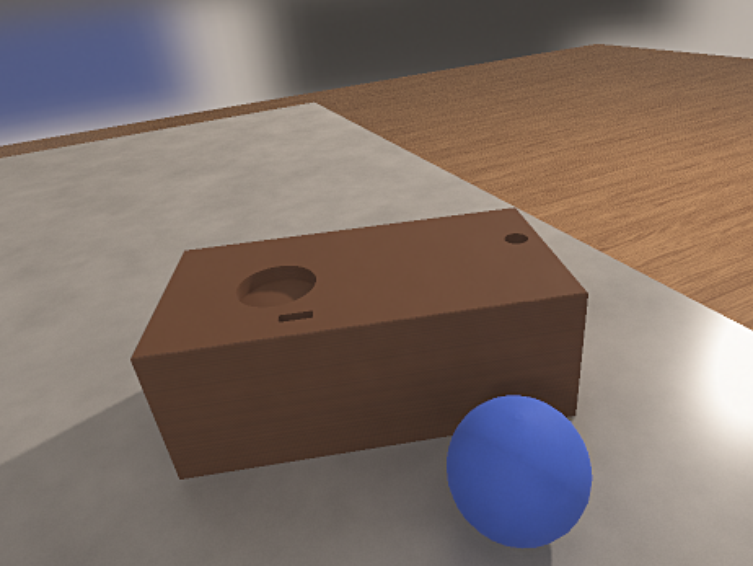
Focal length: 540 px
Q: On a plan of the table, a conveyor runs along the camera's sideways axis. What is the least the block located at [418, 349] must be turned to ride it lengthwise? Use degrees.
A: 5
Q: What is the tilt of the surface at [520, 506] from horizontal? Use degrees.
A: 67
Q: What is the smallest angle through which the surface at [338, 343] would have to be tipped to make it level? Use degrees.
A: 90
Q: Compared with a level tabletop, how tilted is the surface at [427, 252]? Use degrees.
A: 0
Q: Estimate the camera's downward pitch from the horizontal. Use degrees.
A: 30
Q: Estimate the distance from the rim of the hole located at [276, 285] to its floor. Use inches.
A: 0.3
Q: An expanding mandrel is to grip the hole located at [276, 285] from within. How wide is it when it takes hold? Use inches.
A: 1.6
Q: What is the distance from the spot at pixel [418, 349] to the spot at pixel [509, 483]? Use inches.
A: 2.8
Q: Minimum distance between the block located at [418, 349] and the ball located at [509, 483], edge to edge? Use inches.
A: 0.8
